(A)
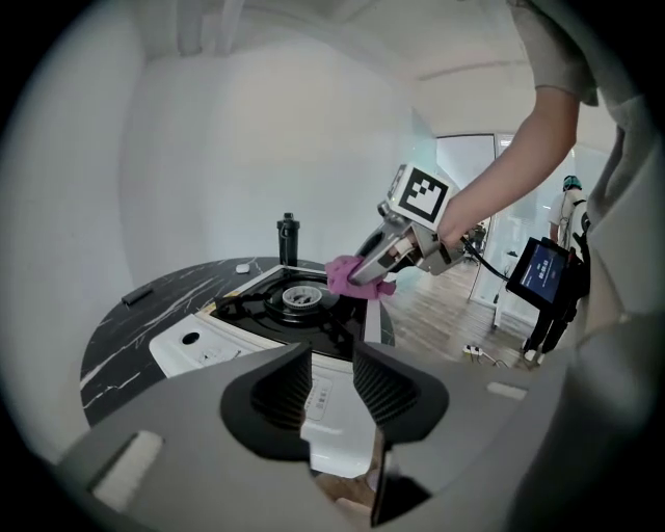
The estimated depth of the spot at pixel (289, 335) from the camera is 173 mm.
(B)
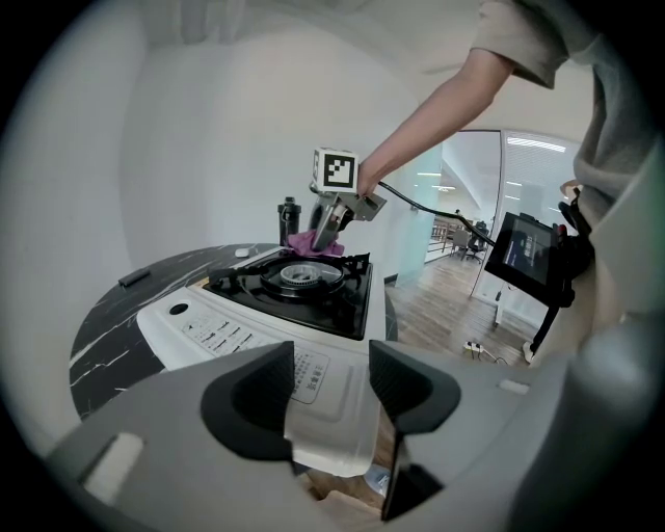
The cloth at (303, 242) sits 311 mm from the camera.
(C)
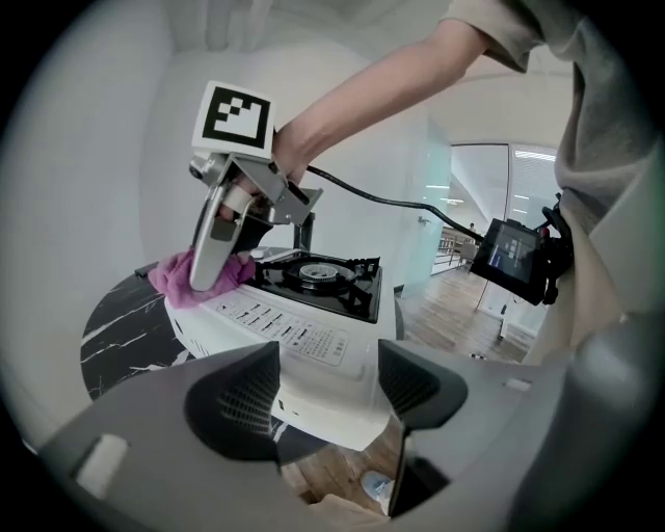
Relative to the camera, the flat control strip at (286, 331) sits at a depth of 126 mm.
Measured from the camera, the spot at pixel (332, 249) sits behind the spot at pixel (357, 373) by 1168 mm.
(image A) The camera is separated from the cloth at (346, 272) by 244 mm.
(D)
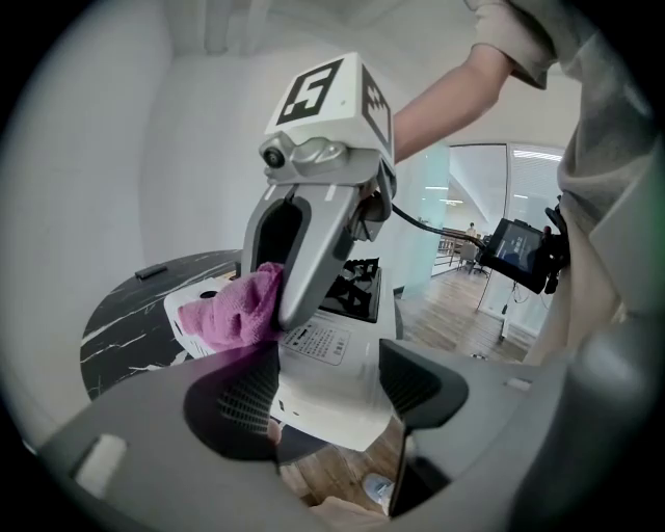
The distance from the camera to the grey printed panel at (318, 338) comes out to 122 mm.
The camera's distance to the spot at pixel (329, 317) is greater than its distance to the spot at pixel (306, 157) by 45 mm.
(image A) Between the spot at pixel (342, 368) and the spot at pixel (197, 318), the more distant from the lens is the spot at pixel (197, 318).
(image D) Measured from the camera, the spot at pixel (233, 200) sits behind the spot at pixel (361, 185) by 693 mm.
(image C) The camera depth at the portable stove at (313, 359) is 102 mm.
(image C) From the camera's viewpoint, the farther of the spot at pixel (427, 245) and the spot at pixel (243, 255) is the spot at pixel (427, 245).
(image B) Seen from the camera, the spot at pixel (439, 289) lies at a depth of 1976 mm.
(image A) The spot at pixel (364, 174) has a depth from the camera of 1241 mm.
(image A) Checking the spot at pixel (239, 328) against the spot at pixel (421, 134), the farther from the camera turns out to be the spot at pixel (421, 134).
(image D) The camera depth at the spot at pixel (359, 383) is 86 mm.
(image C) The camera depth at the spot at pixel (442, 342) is 1184 mm.
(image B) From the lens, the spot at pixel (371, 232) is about 1482 mm away.
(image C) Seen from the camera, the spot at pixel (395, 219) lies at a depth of 1522 mm.
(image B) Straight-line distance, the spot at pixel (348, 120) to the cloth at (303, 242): 1244 mm.
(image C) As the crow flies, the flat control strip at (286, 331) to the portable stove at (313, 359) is 37 mm.
